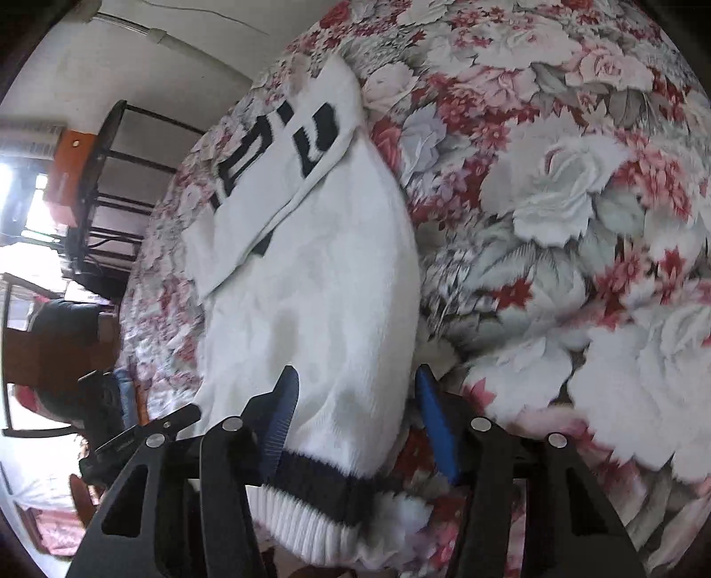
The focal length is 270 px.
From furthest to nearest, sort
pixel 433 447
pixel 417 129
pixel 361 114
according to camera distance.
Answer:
pixel 361 114 > pixel 417 129 > pixel 433 447

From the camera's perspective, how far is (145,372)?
0.547m

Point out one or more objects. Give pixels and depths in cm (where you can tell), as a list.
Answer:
- floral bedspread (556, 222): 10.8 cm
- sweater (320, 289): 21.2 cm
- orange box (67, 169)

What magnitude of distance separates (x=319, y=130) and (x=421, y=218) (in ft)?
0.585

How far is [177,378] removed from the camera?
433mm

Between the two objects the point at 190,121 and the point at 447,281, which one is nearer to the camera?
the point at 447,281

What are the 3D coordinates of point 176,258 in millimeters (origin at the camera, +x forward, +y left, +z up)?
(493, 391, 93)

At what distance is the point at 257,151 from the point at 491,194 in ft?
1.155

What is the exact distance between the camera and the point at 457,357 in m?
0.134

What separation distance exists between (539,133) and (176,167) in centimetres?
124.4

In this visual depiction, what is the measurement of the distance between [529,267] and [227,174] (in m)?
0.461

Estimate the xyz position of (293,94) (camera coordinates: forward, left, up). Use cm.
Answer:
(29.9, 9.0, 29.6)

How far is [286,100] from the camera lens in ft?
0.999

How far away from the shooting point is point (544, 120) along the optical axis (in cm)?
11.6

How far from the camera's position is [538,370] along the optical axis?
8.6 centimetres

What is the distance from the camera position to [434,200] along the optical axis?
0.158 meters

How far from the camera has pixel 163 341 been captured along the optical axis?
1.637ft

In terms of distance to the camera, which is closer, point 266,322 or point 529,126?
point 529,126
